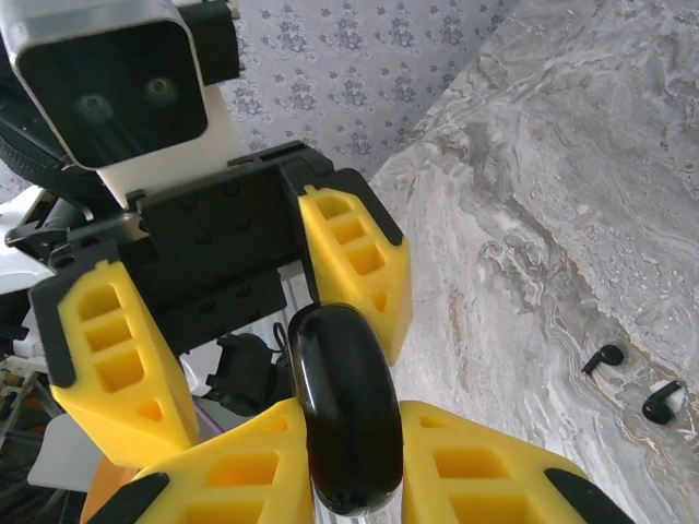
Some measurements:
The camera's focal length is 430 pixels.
What's the distance from my viewpoint to the charging case at (344, 409)? I need it in inches. No need to be exact. 3
How far away from the viewer does the spot at pixel (298, 258) sit? I need it in inches. No need to be exact. 7
Report the point-to-point distance between the spot at pixel (298, 258) and the spot at pixel (427, 298). I need it in inches. No need to be exact. 14
Looking at this photo, is the spot at pixel (55, 465) or the spot at pixel (298, 320) farther from where the picture was taken? spot at pixel (55, 465)
Depth order question: does the spot at pixel (360, 347) come after the spot at pixel (427, 298) going away from the camera? No.
Depth reading at the spot at pixel (447, 176)? I need it in inches. No need to be exact. 23
